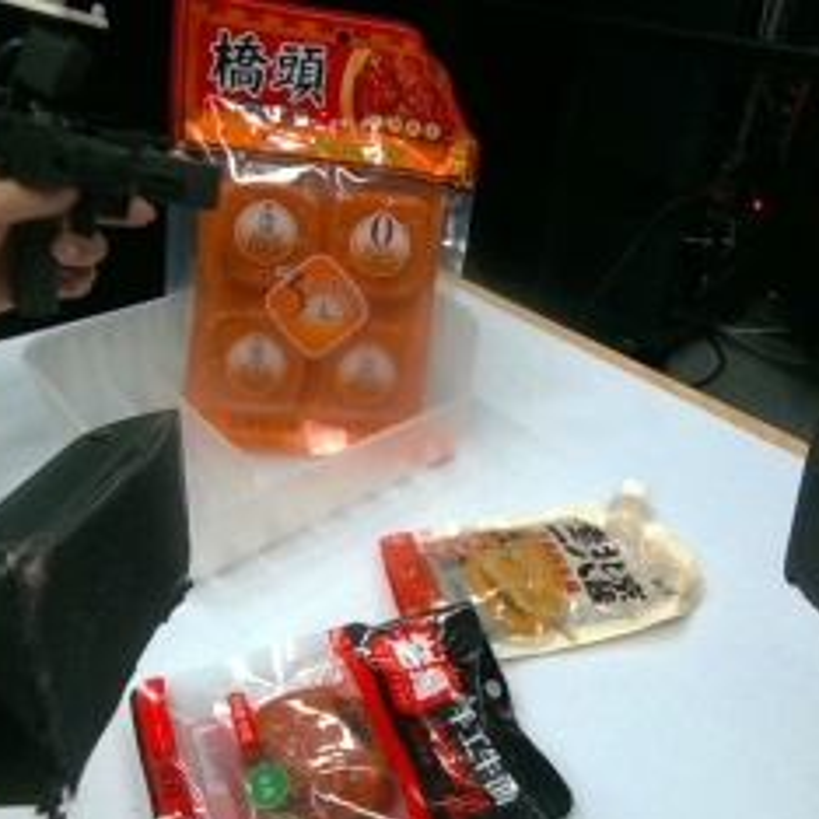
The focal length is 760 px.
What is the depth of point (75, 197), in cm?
39.5
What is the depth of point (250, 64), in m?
0.44
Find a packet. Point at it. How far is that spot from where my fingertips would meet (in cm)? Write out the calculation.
Where the fingertips would meet: pixel (471, 463), depth ≈ 11.2 cm
Packet: pixel (348, 736), depth ≈ 30.0 cm
Ahead = object depth - fingertip depth = 30.0 - 11.2 = 18.8 cm
Right of the fingertips ≈ -3.4 cm
Down from the fingertips ≈ 11.9 cm
Total distance = sqrt(ahead^2 + right^2 + down^2) = sqrt(18.8^2 + (-3.4)^2 + 11.9^2) = 22.5 cm
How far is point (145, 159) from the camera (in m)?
0.37
